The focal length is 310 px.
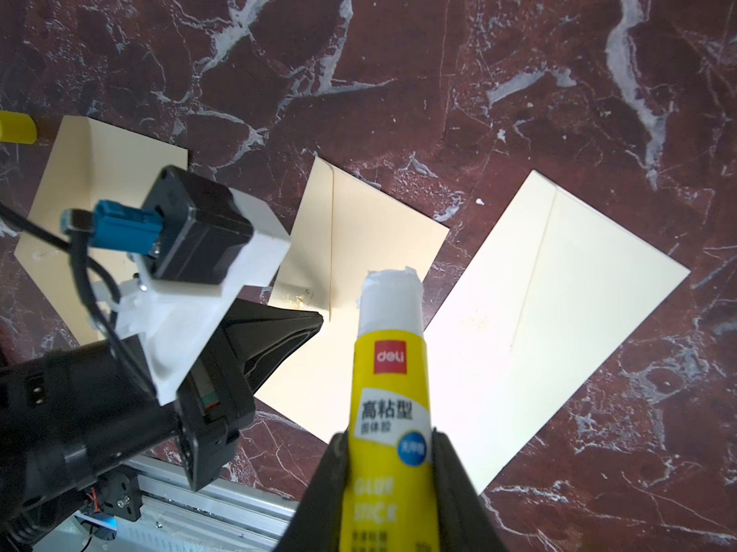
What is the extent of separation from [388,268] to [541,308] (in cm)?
11.2

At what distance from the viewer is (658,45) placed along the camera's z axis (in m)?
0.158

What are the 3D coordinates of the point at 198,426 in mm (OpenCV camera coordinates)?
(-75, 63, 145)

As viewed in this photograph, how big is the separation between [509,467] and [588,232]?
0.184 meters

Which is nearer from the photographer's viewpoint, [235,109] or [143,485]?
[235,109]

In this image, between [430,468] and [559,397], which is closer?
[430,468]

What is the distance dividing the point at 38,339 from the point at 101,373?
0.374 m

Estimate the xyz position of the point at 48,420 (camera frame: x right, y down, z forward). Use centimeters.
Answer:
(-13.0, 5.5, 13.6)

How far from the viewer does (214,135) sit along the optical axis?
25.8 cm

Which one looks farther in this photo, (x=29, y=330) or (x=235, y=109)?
(x=29, y=330)

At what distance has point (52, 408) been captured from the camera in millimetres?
138

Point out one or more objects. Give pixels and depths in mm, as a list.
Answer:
- uncapped glue stick (390, 363): 93 mm
- envelopes (551, 306): 207 mm

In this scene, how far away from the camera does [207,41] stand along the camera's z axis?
240 millimetres

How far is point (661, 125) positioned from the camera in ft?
0.543

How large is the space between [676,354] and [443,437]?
0.208m

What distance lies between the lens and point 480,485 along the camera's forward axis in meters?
0.260

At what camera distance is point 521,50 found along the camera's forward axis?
0.585ft

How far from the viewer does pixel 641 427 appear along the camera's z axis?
20.9 centimetres
